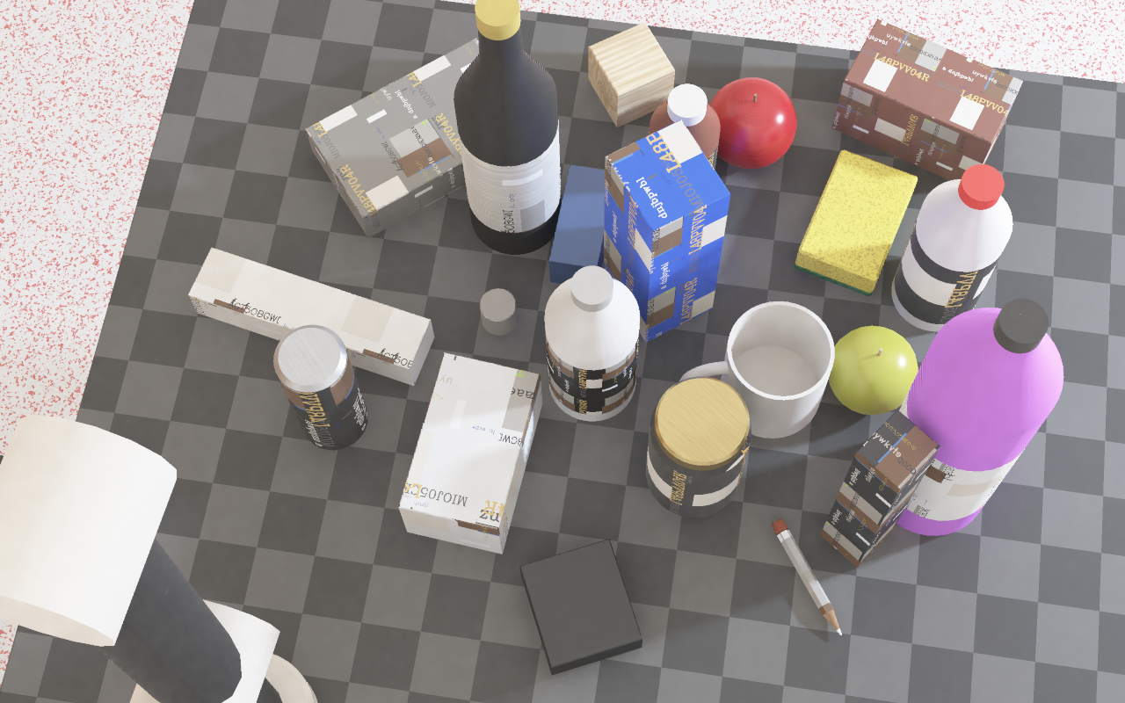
In this image, the depth of the box located at x=581, y=606 is roughly one hundred twenty-five centimetres.
Measured from the camera, the bottle located at x=979, y=408 is one hundred seven centimetres away.
The spot at pixel x=758, y=421 appears at a camera distance of one hundred thirty centimetres.
The depth of the cylinder located at x=498, y=311 is one hundred thirty-four centimetres.
The mug located at x=776, y=366 sits one hundred thirty-five centimetres from the camera.
The z-distance from the camera to the spot at pixel x=317, y=284 is one hundred thirty-four centimetres.
A string stretched from the box located at x=581, y=606 to the mug located at x=776, y=366 would measure twenty-six centimetres.
